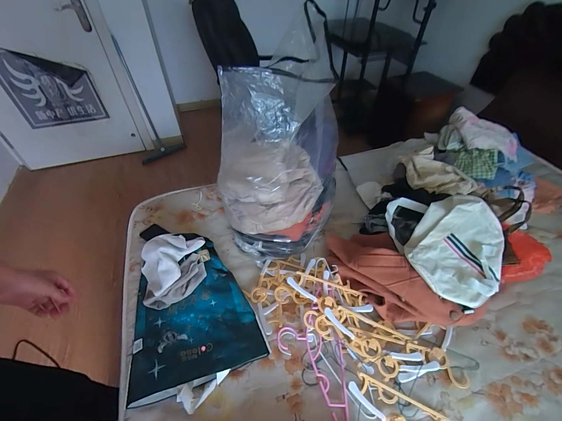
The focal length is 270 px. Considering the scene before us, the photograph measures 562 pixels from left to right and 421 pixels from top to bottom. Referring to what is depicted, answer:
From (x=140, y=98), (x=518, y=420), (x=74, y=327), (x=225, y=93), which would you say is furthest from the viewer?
(x=140, y=98)

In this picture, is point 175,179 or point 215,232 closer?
point 215,232

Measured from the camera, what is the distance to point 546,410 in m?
0.708

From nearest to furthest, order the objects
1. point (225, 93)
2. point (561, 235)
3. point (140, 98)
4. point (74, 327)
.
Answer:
point (225, 93), point (561, 235), point (74, 327), point (140, 98)

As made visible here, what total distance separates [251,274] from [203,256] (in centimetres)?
18.1

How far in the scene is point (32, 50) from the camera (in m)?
1.690

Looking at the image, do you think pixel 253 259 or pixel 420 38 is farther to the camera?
pixel 420 38

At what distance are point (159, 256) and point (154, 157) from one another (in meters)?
1.755

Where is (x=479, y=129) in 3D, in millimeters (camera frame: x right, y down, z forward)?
(905, -369, 1233)

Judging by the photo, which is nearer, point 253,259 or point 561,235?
point 253,259

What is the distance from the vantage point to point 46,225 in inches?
80.59

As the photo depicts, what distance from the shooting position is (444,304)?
2.557 ft

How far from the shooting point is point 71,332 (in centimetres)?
125.0

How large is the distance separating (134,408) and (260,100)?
80.2cm

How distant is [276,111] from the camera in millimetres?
547

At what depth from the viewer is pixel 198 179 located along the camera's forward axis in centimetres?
218.3

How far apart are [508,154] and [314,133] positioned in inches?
40.21

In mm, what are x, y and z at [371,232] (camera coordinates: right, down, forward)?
(338, 82, 1008)

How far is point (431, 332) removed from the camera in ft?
2.695

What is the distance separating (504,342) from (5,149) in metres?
3.005

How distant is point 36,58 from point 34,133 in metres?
0.585

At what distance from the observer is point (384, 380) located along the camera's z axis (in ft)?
2.393

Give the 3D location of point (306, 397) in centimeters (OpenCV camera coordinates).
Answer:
(6.7, 49.2, 71.4)
